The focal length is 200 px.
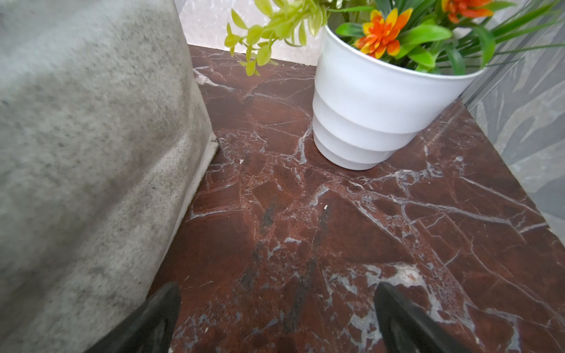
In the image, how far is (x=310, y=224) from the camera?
18.9 centimetres

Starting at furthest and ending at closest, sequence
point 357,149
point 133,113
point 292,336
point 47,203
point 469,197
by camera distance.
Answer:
1. point 469,197
2. point 357,149
3. point 292,336
4. point 133,113
5. point 47,203

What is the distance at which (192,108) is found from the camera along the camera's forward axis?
0.513 feet

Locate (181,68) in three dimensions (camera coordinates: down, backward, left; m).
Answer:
(-0.070, -0.137, 0.065)

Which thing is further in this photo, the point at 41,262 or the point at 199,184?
the point at 199,184

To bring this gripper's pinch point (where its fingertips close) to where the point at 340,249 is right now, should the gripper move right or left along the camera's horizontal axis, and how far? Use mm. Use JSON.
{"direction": "right", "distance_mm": 58}

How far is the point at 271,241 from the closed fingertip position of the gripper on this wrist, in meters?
0.080

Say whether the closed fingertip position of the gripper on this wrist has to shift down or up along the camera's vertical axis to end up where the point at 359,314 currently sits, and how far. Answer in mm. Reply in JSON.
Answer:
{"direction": "down", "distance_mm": 46}

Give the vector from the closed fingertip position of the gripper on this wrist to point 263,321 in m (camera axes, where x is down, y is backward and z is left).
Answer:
(0.045, -0.047, 0.009)

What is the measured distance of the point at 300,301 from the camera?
15.2 cm

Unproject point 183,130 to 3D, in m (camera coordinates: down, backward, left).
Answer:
(-0.033, -0.145, 0.067)

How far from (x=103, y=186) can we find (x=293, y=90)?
0.928 ft

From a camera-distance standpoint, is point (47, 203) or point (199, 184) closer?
point (47, 203)

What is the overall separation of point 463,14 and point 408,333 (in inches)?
6.48

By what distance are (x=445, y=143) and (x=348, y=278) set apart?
0.802 feet

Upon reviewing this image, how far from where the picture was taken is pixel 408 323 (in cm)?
7.2

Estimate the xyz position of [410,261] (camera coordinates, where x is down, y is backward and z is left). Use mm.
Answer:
(70, -178, -121)

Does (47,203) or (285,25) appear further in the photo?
(285,25)

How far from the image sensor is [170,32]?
0.410 ft

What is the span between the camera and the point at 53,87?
73 mm

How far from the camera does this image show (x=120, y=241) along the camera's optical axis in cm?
10.5

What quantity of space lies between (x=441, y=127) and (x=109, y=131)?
0.390m

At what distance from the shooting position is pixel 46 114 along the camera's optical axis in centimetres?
7.2

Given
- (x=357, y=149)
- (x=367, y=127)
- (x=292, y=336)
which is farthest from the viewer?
(x=357, y=149)

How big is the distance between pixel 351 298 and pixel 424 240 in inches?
3.79

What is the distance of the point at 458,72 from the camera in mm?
138

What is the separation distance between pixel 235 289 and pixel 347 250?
100mm
